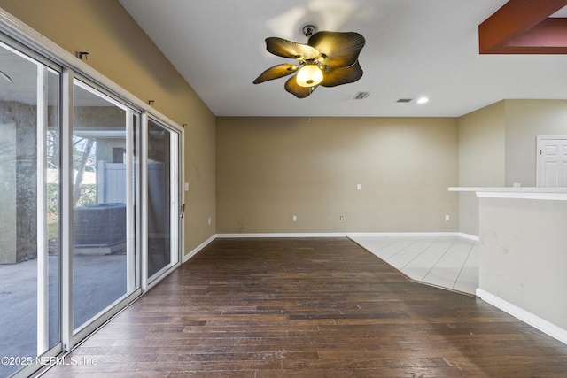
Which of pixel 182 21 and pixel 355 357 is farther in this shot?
pixel 182 21

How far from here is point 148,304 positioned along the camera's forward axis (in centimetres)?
228

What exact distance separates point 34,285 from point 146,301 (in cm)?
99

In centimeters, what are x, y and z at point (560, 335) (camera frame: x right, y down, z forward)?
(197, 104, 174)

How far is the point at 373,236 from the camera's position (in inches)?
215

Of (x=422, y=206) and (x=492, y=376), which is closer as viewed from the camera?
(x=492, y=376)

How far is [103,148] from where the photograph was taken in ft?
6.84

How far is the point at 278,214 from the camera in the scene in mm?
5520

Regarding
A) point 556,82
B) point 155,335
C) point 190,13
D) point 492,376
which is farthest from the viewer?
point 556,82

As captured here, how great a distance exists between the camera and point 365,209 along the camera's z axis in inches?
219

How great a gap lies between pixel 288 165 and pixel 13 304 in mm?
4586

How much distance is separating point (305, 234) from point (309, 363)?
13.1ft

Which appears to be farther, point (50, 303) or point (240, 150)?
point (240, 150)

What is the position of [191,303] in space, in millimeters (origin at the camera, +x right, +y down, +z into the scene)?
(-859, 1071, 2293)

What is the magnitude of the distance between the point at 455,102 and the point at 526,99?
1.16 m

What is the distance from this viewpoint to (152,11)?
7.29 ft

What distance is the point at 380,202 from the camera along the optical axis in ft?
18.3

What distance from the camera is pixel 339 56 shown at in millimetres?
2152

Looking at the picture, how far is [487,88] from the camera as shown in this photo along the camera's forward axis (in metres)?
3.91

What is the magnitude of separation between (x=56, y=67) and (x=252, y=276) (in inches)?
101

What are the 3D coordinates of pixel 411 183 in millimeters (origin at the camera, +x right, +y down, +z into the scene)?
(2917, -121, 5574)

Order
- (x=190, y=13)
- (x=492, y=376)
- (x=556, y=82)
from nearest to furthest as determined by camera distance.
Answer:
(x=492, y=376) < (x=190, y=13) < (x=556, y=82)

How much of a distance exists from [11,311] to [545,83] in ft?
21.3
